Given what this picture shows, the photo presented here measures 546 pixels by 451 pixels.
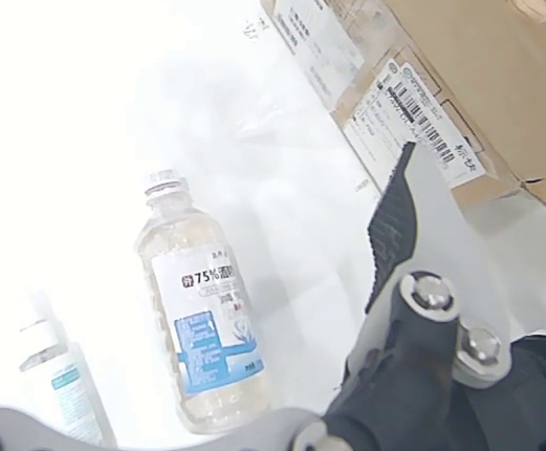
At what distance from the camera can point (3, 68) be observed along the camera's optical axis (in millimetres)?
407

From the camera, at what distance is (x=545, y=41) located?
191 millimetres

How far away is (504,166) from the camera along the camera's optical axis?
0.27 m

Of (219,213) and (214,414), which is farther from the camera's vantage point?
(219,213)

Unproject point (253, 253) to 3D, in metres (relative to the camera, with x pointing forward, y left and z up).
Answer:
(0.423, 0.016, -0.022)

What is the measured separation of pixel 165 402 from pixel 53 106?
0.851ft

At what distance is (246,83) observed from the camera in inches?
17.36

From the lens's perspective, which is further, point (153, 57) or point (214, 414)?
point (153, 57)

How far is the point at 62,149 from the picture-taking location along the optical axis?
1.337ft

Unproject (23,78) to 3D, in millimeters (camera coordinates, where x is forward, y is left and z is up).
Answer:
(409, 223, 130)

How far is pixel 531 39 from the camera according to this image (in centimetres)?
19.6

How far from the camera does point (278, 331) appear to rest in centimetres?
41.9

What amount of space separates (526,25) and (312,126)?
0.844 ft

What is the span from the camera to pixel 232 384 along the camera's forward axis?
13.61 inches

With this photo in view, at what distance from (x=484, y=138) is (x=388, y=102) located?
87 millimetres

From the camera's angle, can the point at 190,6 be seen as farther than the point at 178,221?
Yes

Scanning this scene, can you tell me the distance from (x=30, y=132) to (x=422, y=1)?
0.33 metres

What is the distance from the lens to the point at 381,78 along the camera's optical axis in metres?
0.33

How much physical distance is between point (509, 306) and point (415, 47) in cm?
25.5

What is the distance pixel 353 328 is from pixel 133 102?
0.840 feet

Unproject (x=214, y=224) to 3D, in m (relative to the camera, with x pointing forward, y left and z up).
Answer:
(0.379, 0.043, 0.000)
